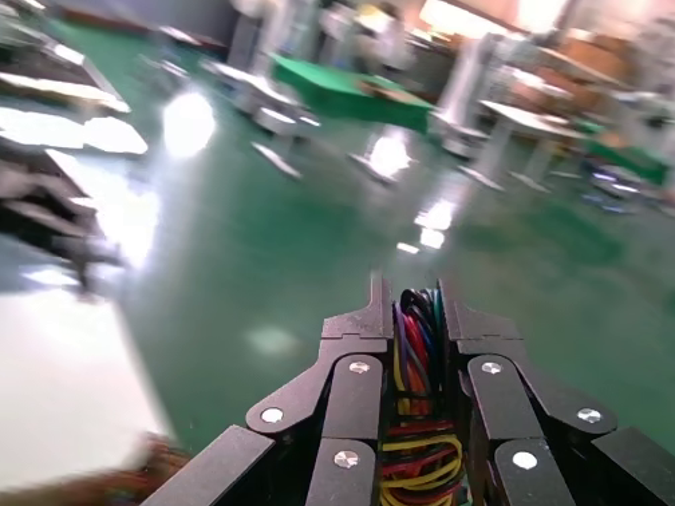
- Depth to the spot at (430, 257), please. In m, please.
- Somewhere near 3.218 meters.
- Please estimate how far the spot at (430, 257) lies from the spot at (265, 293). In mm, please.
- The distance is about 1116 millimeters.
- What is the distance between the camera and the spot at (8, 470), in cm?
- 76.0 centimeters or so.
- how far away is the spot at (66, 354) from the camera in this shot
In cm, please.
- I'd say 98.0 centimeters.
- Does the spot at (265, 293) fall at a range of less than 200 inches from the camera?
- Yes.
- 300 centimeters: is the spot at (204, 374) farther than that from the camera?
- No.
